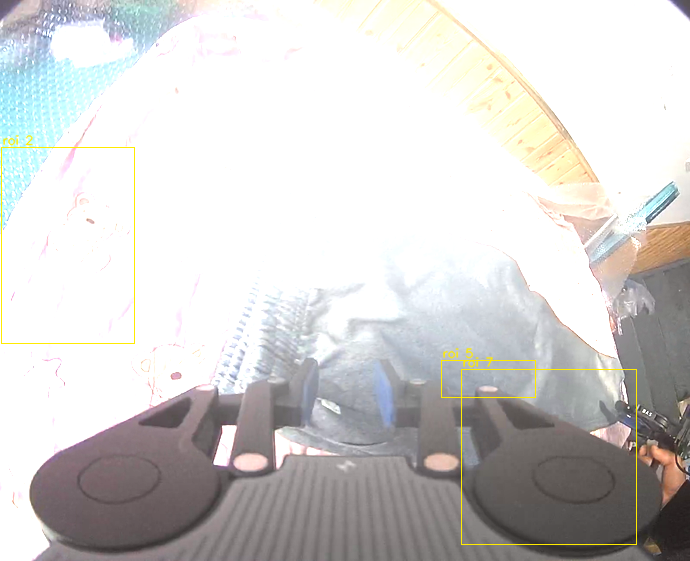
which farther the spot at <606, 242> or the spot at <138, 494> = spot at <606, 242>
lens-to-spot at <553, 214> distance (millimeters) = 895
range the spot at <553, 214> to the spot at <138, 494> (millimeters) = 1166
